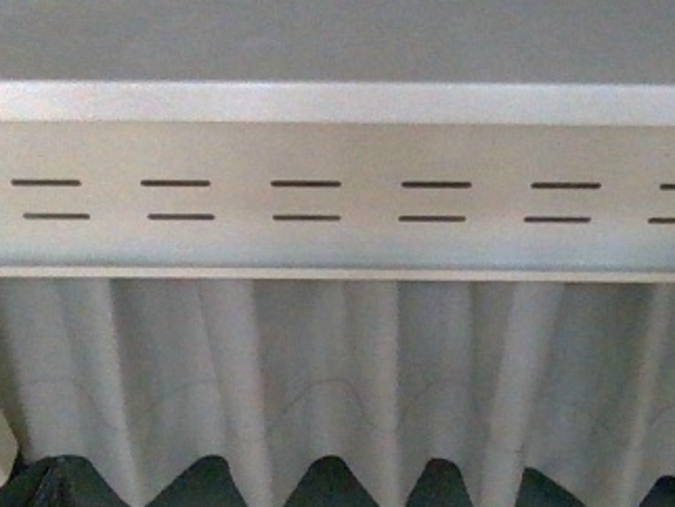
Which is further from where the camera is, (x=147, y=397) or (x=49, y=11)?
(x=147, y=397)

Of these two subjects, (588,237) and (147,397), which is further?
(147,397)

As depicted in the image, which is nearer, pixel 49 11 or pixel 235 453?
pixel 49 11

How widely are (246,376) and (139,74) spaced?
1.270 ft

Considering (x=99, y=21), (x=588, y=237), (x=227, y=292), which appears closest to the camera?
(x=99, y=21)

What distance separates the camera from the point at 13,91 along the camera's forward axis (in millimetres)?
362

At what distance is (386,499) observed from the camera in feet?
2.552

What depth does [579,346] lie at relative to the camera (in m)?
0.756

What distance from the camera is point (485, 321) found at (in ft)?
2.339

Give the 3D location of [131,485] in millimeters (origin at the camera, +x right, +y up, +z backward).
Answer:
(-194, -218, -774)

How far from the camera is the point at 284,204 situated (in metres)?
0.560

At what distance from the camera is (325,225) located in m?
0.570

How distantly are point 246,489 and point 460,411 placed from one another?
0.208 m

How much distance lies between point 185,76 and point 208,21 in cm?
7.9

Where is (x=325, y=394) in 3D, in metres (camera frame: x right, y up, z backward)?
(-0.011, -0.128, -0.755)

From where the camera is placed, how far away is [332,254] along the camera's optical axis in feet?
1.911

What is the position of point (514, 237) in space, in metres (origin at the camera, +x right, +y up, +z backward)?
(0.121, 0.010, -0.578)

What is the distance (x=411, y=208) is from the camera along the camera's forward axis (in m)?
0.563

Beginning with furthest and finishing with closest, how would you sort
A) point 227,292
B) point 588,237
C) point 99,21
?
1. point 227,292
2. point 588,237
3. point 99,21

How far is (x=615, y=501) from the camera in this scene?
77.1 centimetres

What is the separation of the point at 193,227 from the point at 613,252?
0.289 metres

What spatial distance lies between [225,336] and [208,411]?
117 millimetres

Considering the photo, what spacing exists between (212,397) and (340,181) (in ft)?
1.013
